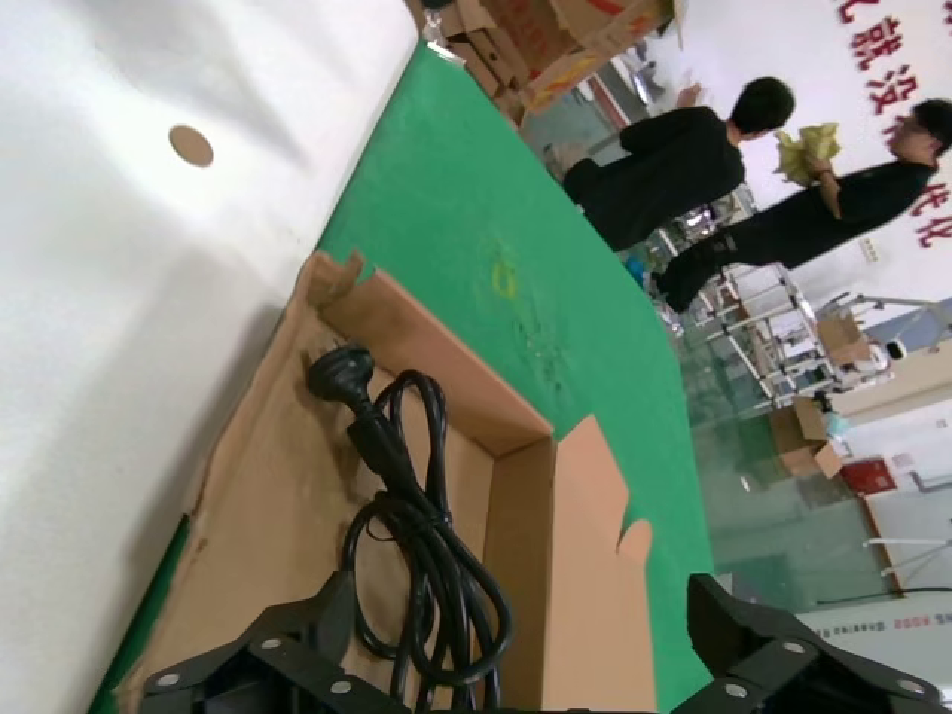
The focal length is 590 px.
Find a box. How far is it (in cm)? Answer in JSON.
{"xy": [805, 449], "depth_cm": 482.2}
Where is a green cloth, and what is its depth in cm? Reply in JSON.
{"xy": [451, 207], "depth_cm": 54.2}
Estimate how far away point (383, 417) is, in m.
0.316
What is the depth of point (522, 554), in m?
0.370
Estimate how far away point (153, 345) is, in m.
0.271
